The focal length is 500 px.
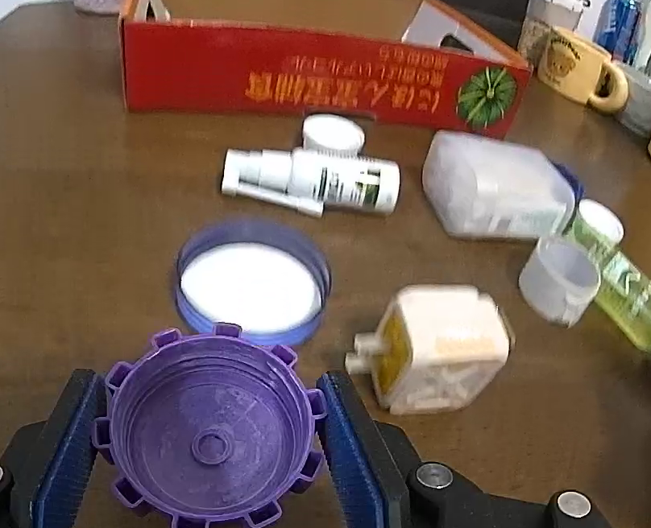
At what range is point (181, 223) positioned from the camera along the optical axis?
246 mm

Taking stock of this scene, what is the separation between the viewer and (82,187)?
0.25m

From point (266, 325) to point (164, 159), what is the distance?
139mm

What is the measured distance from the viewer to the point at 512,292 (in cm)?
26.2

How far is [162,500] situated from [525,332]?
20.2 centimetres

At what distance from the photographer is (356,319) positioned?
0.22 m

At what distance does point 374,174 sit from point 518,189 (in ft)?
0.29

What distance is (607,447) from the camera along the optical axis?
0.20 m

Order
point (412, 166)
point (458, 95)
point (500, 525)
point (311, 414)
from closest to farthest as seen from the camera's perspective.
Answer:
point (500, 525) < point (311, 414) < point (412, 166) < point (458, 95)

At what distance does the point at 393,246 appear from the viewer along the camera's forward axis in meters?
0.27

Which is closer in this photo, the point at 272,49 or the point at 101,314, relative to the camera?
the point at 101,314

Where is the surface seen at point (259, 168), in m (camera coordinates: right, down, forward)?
(-0.035, -0.051, 0.262)

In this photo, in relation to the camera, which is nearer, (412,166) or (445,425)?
(445,425)

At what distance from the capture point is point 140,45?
287 mm

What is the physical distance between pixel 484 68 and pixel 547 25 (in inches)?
14.19

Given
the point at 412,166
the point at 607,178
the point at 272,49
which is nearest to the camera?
the point at 272,49

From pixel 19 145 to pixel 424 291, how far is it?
0.26m

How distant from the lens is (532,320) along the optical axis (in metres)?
0.25

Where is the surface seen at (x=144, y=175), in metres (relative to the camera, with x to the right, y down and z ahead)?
(-0.103, -0.052, 0.270)

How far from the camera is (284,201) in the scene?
10.49 inches

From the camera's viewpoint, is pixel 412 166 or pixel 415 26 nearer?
pixel 412 166

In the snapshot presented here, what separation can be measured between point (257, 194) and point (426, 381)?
139 mm

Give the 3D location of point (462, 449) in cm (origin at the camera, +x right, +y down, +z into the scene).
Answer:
(5.8, 7.3, 18.5)
